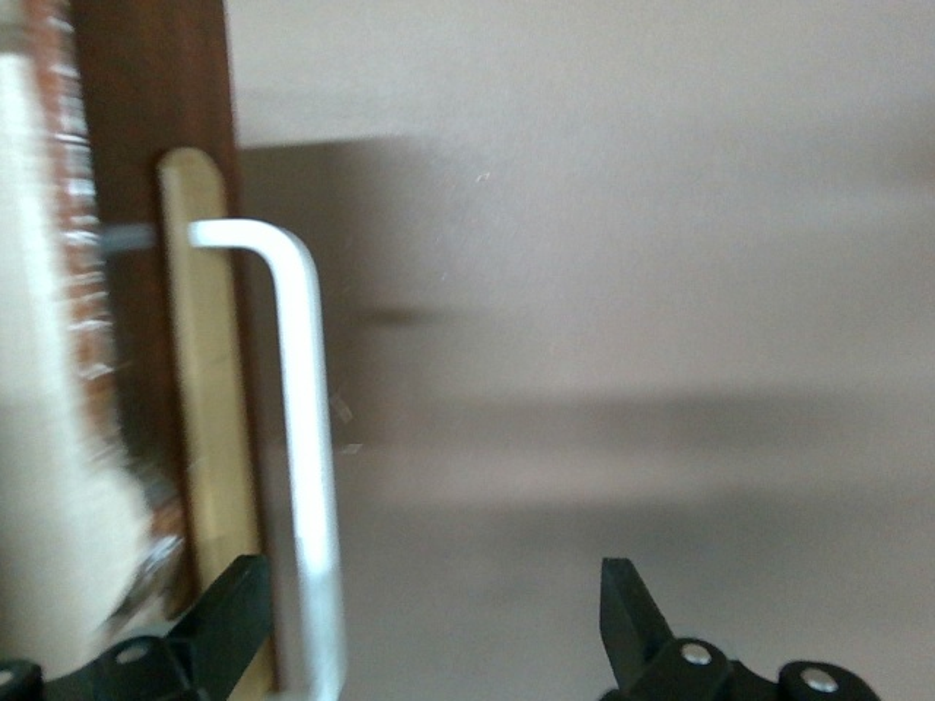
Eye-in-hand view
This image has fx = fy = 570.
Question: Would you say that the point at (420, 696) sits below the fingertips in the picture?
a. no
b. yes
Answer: b.

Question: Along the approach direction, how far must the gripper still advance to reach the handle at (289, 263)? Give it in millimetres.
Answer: 15 millimetres

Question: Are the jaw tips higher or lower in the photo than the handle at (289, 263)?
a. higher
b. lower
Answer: b.

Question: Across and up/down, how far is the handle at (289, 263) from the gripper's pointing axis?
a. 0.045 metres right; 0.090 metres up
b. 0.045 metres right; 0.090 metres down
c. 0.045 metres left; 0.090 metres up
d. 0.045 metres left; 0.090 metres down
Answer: c.

